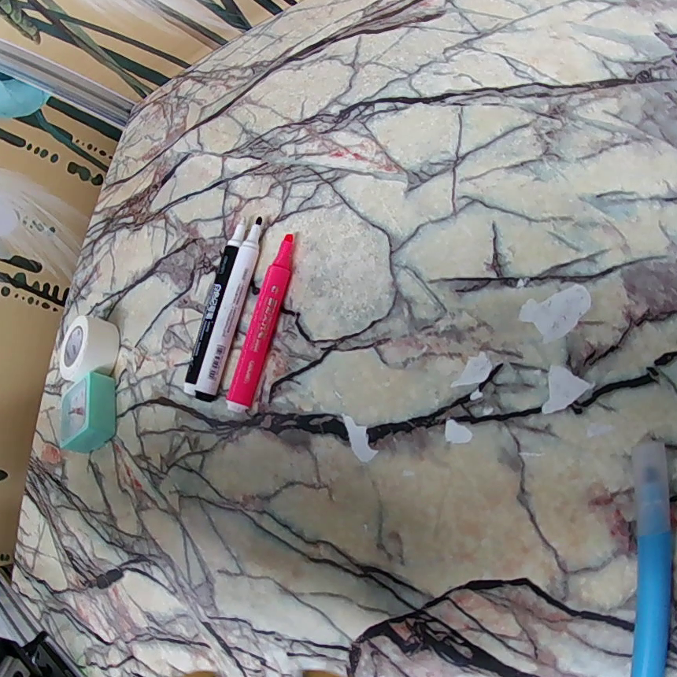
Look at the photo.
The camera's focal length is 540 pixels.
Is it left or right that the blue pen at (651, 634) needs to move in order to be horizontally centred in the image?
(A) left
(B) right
(A)
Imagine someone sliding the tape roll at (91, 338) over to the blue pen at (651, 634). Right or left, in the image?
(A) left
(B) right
(B)
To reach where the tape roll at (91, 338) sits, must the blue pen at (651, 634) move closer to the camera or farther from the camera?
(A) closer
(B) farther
(B)
